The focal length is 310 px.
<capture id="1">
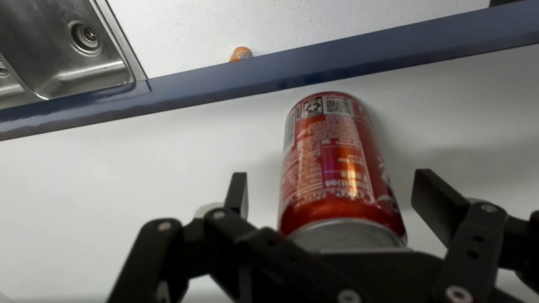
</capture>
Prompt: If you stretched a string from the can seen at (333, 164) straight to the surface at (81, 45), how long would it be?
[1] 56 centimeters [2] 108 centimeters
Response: [2]

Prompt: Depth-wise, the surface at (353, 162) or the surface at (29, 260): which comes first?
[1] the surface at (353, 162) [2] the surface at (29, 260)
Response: [1]

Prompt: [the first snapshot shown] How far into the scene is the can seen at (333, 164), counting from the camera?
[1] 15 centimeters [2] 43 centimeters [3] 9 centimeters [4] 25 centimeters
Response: [1]

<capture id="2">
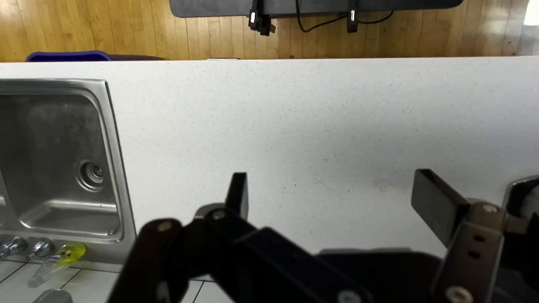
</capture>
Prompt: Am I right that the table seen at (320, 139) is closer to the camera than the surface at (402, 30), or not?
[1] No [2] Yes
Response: [2]

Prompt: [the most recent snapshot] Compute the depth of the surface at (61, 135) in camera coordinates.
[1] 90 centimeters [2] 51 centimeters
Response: [1]

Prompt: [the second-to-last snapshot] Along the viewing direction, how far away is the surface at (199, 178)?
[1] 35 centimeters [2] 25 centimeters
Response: [2]

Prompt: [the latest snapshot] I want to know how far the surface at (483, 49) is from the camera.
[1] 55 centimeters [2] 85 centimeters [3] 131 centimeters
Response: [3]

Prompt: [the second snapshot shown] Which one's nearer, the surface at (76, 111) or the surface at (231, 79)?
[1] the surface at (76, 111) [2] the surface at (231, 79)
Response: [2]

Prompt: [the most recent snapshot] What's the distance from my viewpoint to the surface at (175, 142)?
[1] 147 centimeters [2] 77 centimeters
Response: [2]

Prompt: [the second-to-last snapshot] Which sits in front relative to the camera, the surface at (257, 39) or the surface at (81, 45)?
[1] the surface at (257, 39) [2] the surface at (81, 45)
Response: [1]

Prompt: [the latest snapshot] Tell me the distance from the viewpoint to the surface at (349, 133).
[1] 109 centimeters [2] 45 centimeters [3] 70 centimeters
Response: [3]

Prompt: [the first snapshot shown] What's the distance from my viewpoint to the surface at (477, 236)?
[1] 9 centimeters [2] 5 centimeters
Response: [1]

